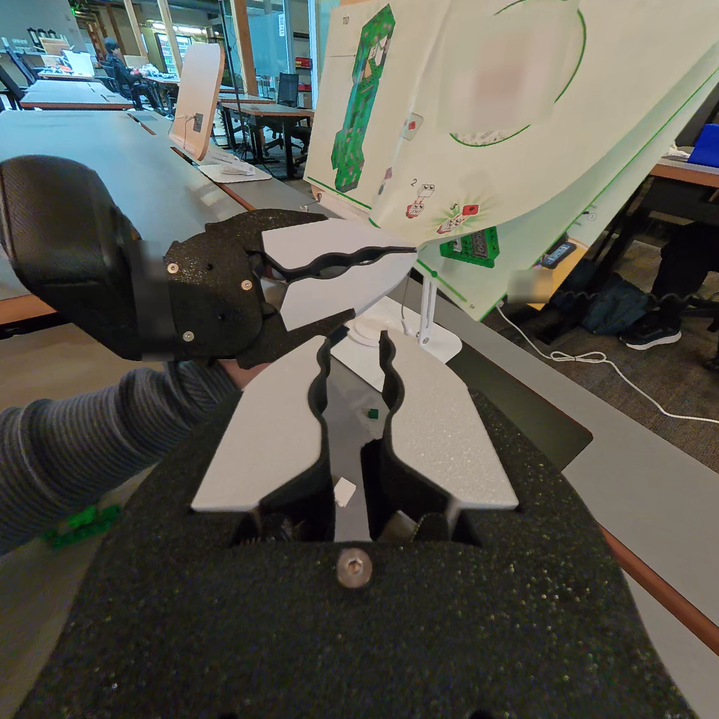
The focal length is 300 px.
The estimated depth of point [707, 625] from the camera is 22cm.
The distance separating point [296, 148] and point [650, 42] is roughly 521cm.
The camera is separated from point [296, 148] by 437cm.
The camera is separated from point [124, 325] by 12cm.
